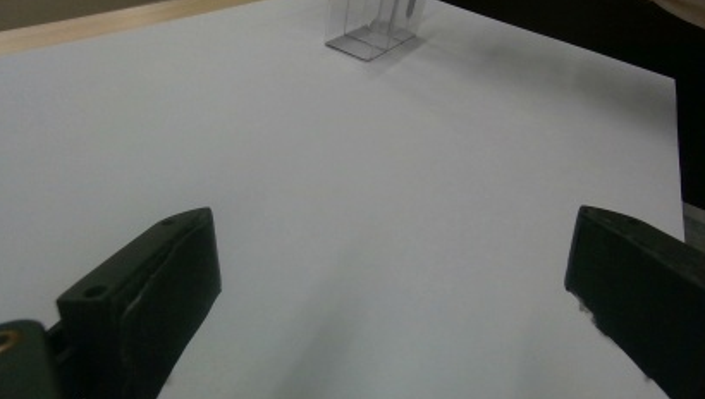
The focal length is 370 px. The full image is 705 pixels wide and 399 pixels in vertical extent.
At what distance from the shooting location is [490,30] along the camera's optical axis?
536 millimetres

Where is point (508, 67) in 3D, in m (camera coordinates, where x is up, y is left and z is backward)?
(0.157, -0.186, -0.442)

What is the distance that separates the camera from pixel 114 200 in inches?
8.25

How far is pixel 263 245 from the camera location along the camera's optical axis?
204mm

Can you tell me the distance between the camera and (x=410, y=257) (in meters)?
0.214

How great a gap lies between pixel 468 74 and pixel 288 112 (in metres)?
0.222

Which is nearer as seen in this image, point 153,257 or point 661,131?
point 153,257

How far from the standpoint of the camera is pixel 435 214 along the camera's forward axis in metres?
0.243

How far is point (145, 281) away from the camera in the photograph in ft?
0.209

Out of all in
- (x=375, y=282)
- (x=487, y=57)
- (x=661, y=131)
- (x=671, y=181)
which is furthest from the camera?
(x=487, y=57)

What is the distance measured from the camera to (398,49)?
43.4 cm

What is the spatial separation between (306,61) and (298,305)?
10.65 inches

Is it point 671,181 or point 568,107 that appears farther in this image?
point 568,107

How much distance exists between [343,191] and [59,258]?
0.154 metres

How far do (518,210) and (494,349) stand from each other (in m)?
0.112

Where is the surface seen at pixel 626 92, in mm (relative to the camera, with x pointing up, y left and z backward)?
(131, -333, -447)

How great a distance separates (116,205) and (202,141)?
0.073 m

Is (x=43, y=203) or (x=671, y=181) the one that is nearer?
(x=43, y=203)

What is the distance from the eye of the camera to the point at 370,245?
0.216 metres

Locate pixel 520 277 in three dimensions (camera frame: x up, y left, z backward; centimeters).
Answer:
(-4.6, -9.8, -21.6)

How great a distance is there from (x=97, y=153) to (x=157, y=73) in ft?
0.369

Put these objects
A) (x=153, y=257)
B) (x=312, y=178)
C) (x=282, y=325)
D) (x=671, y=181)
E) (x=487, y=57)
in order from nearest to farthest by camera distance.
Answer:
(x=153, y=257) < (x=282, y=325) < (x=312, y=178) < (x=671, y=181) < (x=487, y=57)

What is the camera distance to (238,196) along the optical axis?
0.226 metres
